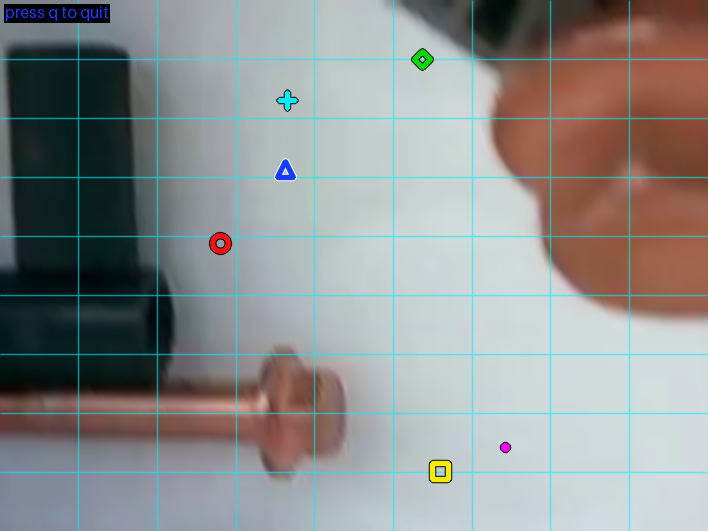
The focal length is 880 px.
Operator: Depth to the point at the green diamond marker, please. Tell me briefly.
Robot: Maybe 12.7 in.
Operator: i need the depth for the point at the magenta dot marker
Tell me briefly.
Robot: 11.7 in, roughly.
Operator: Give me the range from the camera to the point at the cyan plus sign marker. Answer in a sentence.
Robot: It's roughly 12.9 in from the lens.
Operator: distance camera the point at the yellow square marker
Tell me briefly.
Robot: Somewhere near 11.8 in.
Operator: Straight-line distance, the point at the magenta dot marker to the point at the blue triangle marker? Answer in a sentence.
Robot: It comes to 5.0 in.
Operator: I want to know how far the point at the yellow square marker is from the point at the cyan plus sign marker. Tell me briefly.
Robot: Just about 5.6 in.
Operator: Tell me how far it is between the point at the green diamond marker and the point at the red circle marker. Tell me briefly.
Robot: Somewhere around 3.9 in.
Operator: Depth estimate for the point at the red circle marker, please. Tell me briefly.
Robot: 12.7 in, roughly.
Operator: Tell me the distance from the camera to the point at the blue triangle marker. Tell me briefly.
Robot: Roughly 12.8 in.
